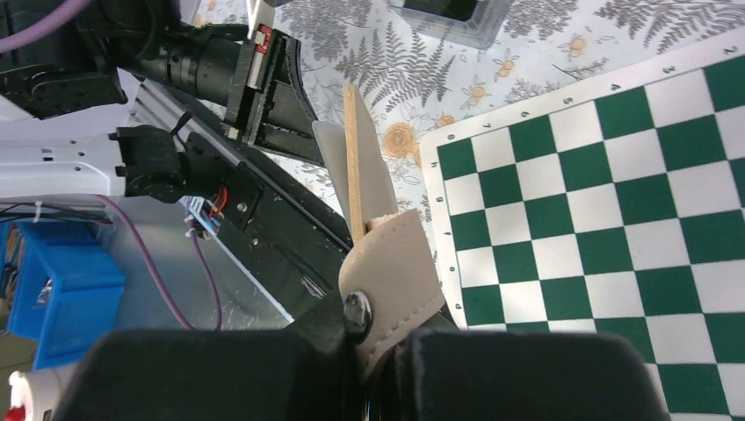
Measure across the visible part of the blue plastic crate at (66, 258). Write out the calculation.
True size ≈ 19.5 cm
Edge pixels: (16, 292), (118, 302)
Apparent size = √((118 - 16)² + (302 - 292)²) = 102 px
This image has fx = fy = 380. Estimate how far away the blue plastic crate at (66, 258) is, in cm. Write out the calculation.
Distance from the camera = focal length × true size / apparent size = 380 × 19.5 / 102 = 72.6 cm
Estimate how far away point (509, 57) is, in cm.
36.6
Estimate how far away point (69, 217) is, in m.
0.73
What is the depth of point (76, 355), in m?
0.71
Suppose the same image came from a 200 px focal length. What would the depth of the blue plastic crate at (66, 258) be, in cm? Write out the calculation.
Distance from the camera = focal length × true size / apparent size = 200 × 19.5 / 102 = 38.2 cm
